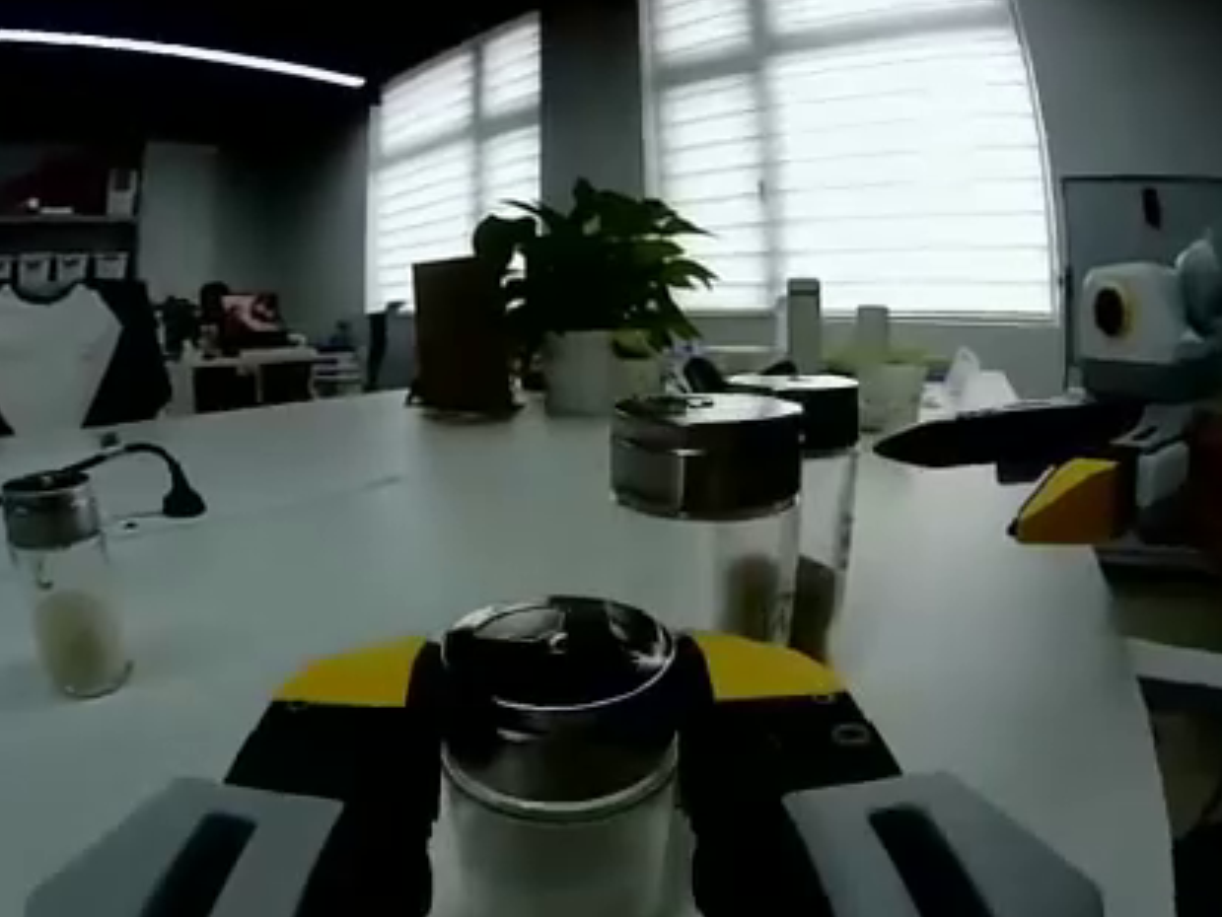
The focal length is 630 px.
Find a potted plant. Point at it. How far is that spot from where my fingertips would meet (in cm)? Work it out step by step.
Where the fingertips would meet: at (551, 609), depth ≈ 12.4 cm
Potted plant: at (593, 315), depth ≈ 92.8 cm
Forward = object depth − fingertip depth = 92.8 − 12.4 = 80.4 cm
Right of the fingertips ≈ 4.6 cm
Down from the fingertips ≈ -13.0 cm
Total distance = √(forward² + right² + down²) = √(80.4² + 4.6² + (-13.0)²) = 81.6 cm
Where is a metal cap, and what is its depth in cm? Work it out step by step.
Pixel: (693, 457)
Edges: (611, 457), (800, 457)
Size in the image = 800 − 611 = 189 px
Real size ≈ 5.0 cm
Depth = focal length × real size / size in the image = 630 × 5.0 / 189 = 16.7 cm
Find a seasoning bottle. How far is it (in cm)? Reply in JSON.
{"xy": [54, 530], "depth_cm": 17.3}
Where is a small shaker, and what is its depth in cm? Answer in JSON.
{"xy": [560, 687], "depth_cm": 9.3}
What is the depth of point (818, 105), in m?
2.190
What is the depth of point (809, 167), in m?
2.247
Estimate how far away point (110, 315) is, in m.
0.883
